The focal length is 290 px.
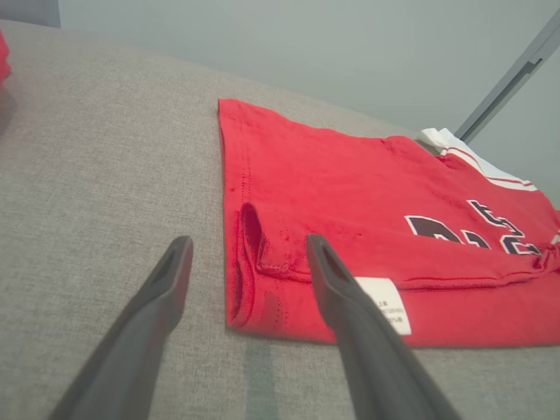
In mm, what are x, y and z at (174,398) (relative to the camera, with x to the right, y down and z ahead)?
(-42, 75, 106)

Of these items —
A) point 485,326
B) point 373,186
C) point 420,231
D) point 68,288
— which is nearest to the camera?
point 68,288

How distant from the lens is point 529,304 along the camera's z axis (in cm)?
20.3

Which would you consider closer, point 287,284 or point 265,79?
point 287,284

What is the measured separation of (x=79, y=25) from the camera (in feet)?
1.864

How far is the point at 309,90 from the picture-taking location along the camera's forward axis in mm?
697

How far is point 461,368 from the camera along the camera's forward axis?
0.163 metres

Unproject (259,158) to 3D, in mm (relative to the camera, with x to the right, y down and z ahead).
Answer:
(-15, -39, 219)

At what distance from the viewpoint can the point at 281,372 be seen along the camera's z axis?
4.99 inches

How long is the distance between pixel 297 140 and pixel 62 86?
196 millimetres

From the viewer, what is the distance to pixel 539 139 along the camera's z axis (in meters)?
0.824

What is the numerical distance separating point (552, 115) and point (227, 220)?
3.219 ft

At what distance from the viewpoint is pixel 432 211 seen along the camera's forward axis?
0.250m

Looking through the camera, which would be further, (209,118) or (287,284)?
(209,118)

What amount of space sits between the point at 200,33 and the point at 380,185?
556 millimetres

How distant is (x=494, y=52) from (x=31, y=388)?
90.1cm

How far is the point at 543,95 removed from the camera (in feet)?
2.410

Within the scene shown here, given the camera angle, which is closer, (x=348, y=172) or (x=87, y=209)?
(x=87, y=209)

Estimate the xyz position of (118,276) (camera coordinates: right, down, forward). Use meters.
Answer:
(-0.075, 0.031, 0.126)

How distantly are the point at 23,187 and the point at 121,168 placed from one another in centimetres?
5.2

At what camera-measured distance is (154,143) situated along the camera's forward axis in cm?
19.5

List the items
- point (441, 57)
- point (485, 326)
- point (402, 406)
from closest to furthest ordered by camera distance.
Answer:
point (402, 406) → point (485, 326) → point (441, 57)

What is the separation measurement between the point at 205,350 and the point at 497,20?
82.5cm
